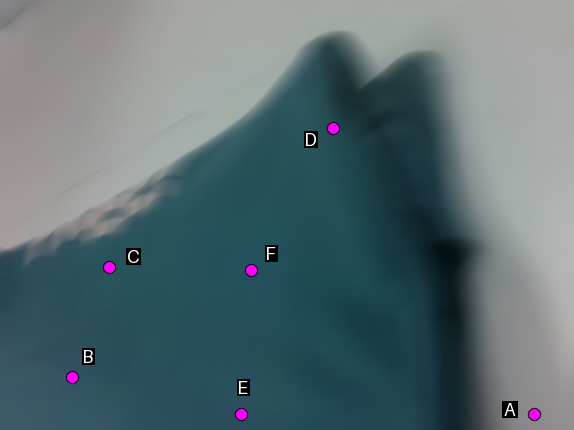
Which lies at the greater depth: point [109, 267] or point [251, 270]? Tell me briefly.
That would be point [109, 267].

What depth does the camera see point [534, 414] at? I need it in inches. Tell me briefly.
Maybe 8 inches.

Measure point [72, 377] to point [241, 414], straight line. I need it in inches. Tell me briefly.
6 inches or so.

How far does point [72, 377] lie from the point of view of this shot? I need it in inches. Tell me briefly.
15 inches.

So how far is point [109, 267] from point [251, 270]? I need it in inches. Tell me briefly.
About 6 inches.

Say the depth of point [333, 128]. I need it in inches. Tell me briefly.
The camera is 11 inches from point [333, 128].

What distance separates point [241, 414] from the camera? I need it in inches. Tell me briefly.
Close to 11 inches.

